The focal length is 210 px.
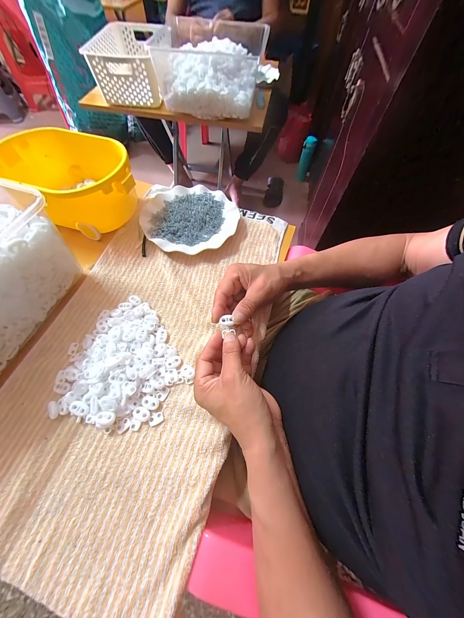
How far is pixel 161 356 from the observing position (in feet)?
1.025

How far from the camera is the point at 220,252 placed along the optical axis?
399 millimetres

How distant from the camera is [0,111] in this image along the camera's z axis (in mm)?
1590

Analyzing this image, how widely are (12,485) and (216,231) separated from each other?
45.6cm

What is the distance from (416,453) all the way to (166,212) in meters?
0.488

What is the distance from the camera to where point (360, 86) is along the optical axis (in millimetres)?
560

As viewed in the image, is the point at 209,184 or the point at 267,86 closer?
the point at 267,86

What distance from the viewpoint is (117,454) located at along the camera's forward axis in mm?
260

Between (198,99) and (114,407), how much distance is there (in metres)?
0.802

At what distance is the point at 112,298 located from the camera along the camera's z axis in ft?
1.177

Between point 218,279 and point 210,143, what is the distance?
157.4 centimetres

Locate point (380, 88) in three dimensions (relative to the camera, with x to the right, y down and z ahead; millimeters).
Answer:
(396, -589, 568)

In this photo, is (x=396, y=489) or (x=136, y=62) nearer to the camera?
(x=396, y=489)

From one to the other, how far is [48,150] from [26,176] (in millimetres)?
67

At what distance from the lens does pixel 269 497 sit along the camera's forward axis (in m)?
0.194

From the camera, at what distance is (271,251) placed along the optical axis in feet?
1.371

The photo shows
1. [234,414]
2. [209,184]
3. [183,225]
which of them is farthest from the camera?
[209,184]

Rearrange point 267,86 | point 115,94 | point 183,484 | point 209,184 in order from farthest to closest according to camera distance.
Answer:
point 209,184, point 267,86, point 115,94, point 183,484

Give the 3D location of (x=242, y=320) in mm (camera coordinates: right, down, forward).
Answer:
(14, 15, 280)

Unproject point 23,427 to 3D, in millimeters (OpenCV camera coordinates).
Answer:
(-266, 151, 271)

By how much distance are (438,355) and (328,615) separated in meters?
0.223

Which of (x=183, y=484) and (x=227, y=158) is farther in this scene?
(x=227, y=158)

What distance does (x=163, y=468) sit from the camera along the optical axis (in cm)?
25.5
